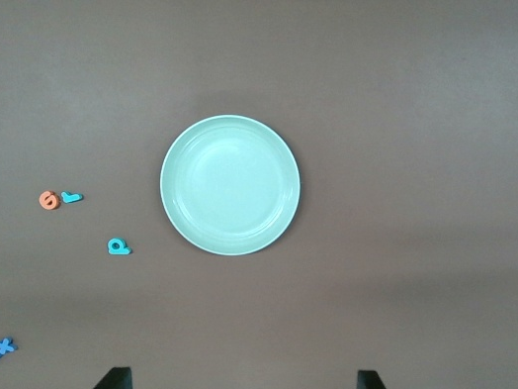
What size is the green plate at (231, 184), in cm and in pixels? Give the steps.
Real size: about 20.0 cm
Opposite edges: (159, 185), (301, 185)
Size in pixels = 301 - 159 = 142 px
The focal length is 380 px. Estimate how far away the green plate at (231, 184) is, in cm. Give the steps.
Depth = focal length * real size / size in pixels = 380 * 20.0 / 142 = 53.5 cm
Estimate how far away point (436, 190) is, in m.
0.569
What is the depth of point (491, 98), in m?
0.540
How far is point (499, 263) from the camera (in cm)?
59.5
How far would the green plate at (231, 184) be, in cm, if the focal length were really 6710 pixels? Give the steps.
Depth = focal length * real size / size in pixels = 6710 * 20.0 / 142 = 945.1 cm
